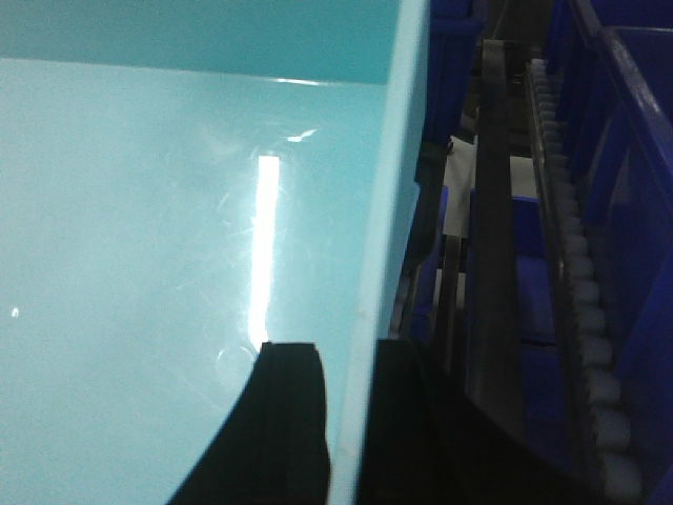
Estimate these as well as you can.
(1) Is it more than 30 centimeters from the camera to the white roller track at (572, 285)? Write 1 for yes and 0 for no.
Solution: 1
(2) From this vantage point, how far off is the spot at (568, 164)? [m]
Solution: Roughly 0.674 meters.
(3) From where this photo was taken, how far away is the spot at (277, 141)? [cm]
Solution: The spot at (277, 141) sits about 21.3 centimeters away.
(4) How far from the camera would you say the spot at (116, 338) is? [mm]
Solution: About 203 millimeters.
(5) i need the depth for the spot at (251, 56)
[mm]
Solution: It's 213 millimeters away.
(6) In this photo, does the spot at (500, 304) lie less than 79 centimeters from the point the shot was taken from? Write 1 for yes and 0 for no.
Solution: 1
